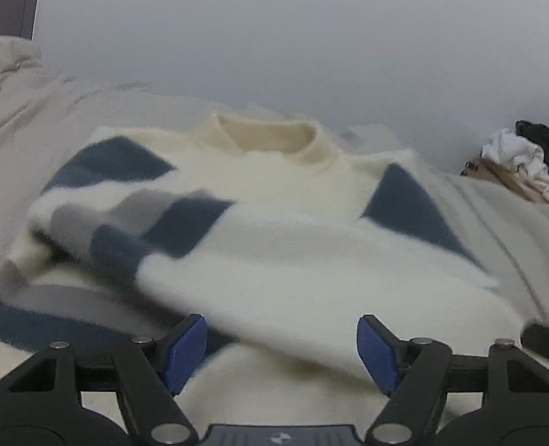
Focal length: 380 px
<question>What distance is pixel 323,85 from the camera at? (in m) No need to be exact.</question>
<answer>Somewhere near 1.08 m.</answer>
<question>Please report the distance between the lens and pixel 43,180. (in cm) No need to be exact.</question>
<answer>That's 34 cm.</answer>
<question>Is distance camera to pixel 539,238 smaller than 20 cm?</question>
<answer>no</answer>
